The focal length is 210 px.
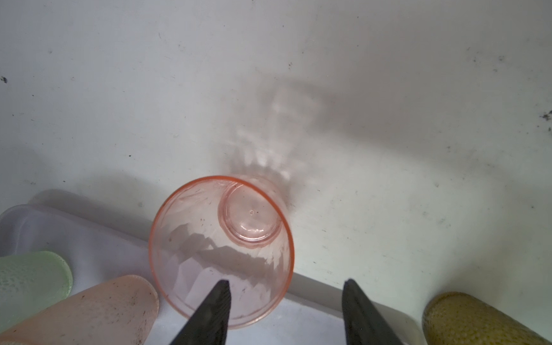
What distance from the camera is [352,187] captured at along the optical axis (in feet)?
0.565

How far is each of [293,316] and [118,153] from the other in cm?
19.9

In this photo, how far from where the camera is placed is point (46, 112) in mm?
195

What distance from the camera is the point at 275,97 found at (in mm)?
172

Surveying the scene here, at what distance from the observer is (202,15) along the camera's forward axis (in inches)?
6.76

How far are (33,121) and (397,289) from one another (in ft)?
1.112

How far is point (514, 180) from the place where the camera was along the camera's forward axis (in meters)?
0.157

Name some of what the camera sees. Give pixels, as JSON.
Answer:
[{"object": "pink glass", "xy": [194, 244]}]

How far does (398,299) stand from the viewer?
177 mm

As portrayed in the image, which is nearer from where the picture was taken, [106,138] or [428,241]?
[428,241]

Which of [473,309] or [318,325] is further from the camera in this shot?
[318,325]

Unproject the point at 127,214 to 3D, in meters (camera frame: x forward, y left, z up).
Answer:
(0.195, 0.129, -0.034)

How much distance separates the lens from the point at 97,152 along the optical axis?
193mm

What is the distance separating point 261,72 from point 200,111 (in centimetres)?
5.9

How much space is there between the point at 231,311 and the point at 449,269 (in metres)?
0.173

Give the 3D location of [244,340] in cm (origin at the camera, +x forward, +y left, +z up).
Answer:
(19.5, 2.7, -13.9)

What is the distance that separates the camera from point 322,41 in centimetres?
16.4

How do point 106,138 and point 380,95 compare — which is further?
point 106,138
